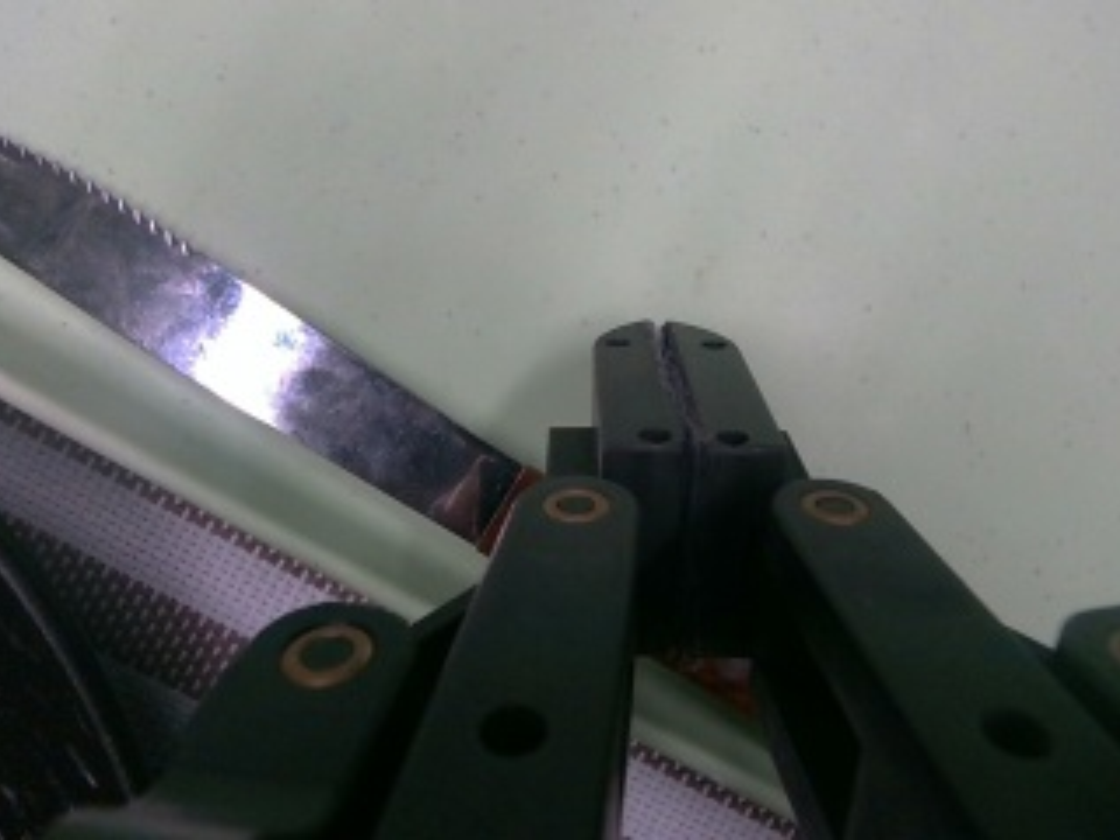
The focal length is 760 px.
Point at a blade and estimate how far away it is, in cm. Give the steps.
Location: (68, 232)
Edges: (157, 355), (216, 264)
Size in the image = sqrt((216 - 157)^2 + (355 - 264)^2) = 108 px
Actual size: about 1.5 cm
Distance from the camera = focal length * actual size / size in the image = 760 * 1.5 / 108 = 10.6 cm
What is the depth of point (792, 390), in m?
0.112
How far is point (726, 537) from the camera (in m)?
0.080
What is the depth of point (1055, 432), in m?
0.115
